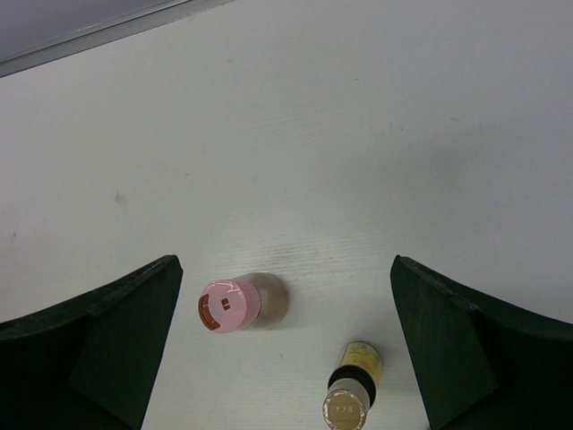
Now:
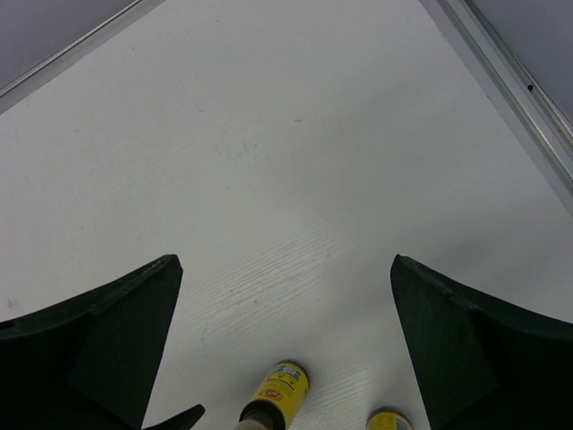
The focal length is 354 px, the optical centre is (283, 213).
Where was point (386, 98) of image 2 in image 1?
[558, 126]
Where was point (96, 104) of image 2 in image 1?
[254, 41]
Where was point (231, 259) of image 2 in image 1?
[341, 228]
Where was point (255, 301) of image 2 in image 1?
[352, 276]
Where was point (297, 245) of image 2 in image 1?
[413, 238]
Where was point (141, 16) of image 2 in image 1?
out of view
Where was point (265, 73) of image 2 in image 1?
[435, 63]
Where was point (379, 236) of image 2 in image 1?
[502, 258]
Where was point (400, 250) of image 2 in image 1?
[520, 280]
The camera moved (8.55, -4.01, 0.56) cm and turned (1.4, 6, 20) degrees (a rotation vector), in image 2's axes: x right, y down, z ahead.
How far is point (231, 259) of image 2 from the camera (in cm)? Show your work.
Match in image 1: (341, 228)
Lens distortion: small
With the camera's turn undone = (341, 228) rotated by (-1.4, -6, -20) degrees = (307, 222)
Disparity in x = 307 − 231 = 76 px
Pixels from centre = 307 − 283 = 24 px
Depth = (focal length × move right − pixels from centre × move ahead) ÷ disparity = (354 × 8.55 − 24 × 0.56) ÷ 76 = (3026.7 − 13.44) ÷ 76 = 3013.26 ÷ 76 = 39.6 cm
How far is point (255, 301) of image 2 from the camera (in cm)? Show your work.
Match in image 1: (352, 276)
Lens distortion: small
With the camera's turn undone = (352, 276) rotated by (-1.4, -6, -20) degrees = (334, 263)
Disparity in x = 334 − 255 = 79 px
Pixels from centre = 334 − 283 = 51 px
Depth = (focal length × move right − pixels from centre × move ahead) ÷ disparity = (354 × 8.55 − 51 × 0.56) ÷ 79 = (3026.7 − 28.56) ÷ 79 = 2998.14 ÷ 79 = 38.0 cm
